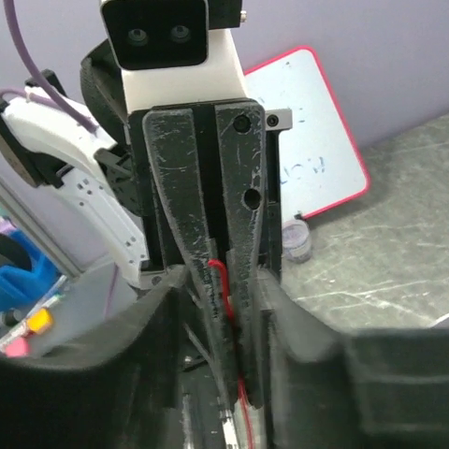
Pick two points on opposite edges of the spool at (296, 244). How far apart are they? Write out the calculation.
True size ~ 7.7 cm
Edge pixels: (296, 219), (296, 262)
Size in pixels = 262 - 219 = 43 px
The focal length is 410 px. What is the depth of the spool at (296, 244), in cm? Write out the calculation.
Depth = focal length * true size / size in pixels = 410 * 7.7 / 43 = 73.4 cm
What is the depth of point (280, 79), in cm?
76.0
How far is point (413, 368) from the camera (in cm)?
3.2
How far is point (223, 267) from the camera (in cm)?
16.6
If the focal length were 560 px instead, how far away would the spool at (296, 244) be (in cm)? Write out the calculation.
Depth = focal length * true size / size in pixels = 560 * 7.7 / 43 = 100.3 cm
